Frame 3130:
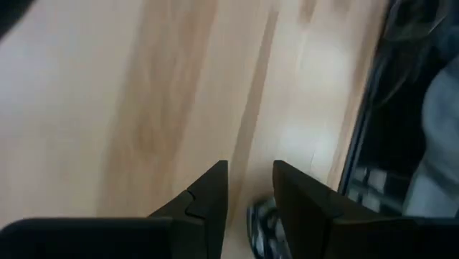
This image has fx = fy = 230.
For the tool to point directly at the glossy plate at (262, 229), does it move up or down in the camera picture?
Head down to aim at the glossy plate at (262, 229).

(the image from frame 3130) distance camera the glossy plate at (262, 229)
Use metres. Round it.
Maybe 0.19 m.

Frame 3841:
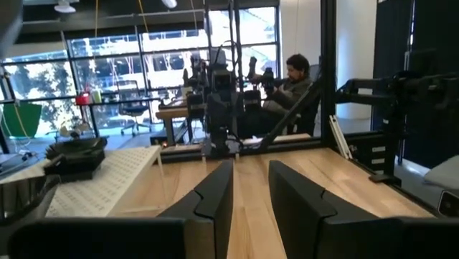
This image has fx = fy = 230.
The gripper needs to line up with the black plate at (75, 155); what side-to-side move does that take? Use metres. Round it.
I'd say 0.25 m left.

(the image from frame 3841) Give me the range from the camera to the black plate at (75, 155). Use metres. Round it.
Looks like 0.35 m.

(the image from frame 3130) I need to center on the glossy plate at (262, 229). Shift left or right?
Should be right.

